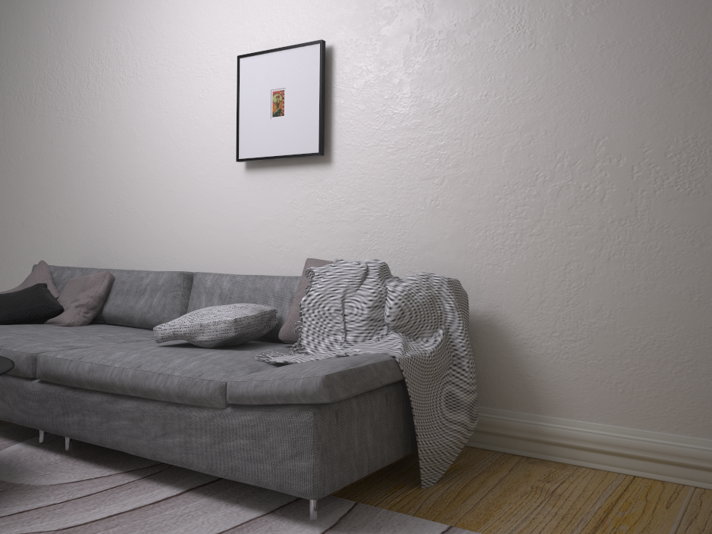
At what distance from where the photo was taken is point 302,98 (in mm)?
3418

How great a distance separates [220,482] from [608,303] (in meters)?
1.65

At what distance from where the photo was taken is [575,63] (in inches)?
107

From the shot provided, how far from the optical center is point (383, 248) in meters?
3.24

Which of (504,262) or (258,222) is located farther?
(258,222)

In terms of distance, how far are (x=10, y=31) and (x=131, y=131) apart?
63.2 inches

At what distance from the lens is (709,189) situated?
2.44m

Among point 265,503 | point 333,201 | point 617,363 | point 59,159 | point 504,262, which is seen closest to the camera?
point 265,503

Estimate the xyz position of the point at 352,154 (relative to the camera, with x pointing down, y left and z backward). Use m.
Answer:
(-0.56, 0.02, -3.33)

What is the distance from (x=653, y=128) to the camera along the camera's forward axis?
2546 mm

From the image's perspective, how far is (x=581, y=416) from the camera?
272 centimetres

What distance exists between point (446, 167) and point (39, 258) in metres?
3.24

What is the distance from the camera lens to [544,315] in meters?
2.80

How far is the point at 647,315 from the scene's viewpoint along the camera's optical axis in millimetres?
2569

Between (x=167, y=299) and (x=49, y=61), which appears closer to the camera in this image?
(x=167, y=299)

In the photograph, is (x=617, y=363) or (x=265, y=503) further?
(x=617, y=363)

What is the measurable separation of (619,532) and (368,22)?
2.47 metres

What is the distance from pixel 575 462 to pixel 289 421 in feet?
4.30

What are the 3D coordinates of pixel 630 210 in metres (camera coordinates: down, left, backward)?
(-0.22, -1.08, -2.60)

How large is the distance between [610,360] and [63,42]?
4096mm

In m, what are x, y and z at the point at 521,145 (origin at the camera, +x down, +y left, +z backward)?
(-0.52, -0.71, -2.85)

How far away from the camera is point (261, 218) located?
3670mm

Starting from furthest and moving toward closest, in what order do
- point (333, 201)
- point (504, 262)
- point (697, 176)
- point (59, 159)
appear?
1. point (59, 159)
2. point (333, 201)
3. point (504, 262)
4. point (697, 176)
